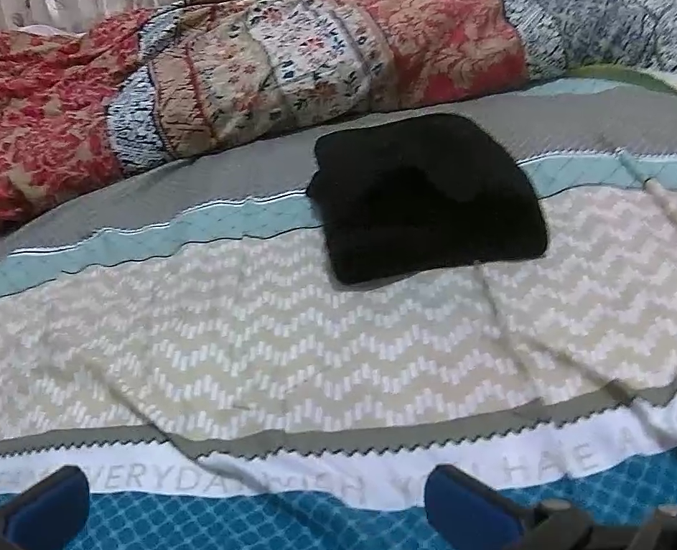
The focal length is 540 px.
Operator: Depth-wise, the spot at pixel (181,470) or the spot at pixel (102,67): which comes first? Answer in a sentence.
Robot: The spot at pixel (181,470) is nearer the lens.
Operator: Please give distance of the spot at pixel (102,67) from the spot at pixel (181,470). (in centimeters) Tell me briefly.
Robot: Estimated: 86.6 cm.
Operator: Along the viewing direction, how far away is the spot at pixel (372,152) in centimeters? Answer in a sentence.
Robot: The camera is 44.5 cm from the spot at pixel (372,152).
